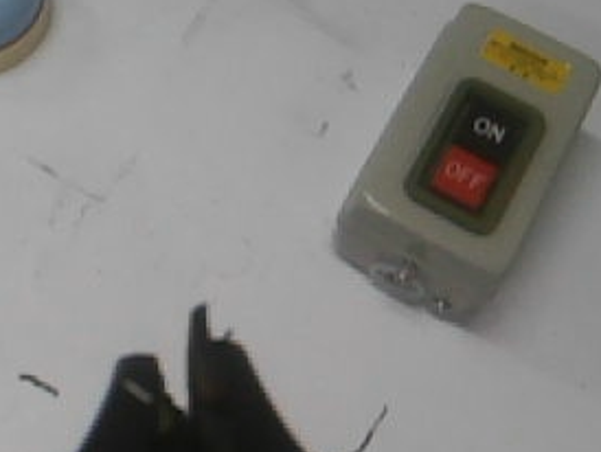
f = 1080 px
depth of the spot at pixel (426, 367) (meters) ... 0.396
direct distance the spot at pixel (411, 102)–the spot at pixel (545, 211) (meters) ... 0.081
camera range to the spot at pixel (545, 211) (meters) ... 0.425
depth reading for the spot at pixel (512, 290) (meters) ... 0.411
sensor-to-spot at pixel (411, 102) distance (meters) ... 0.376
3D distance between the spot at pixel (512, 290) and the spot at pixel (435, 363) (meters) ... 0.041
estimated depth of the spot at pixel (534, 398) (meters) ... 0.399
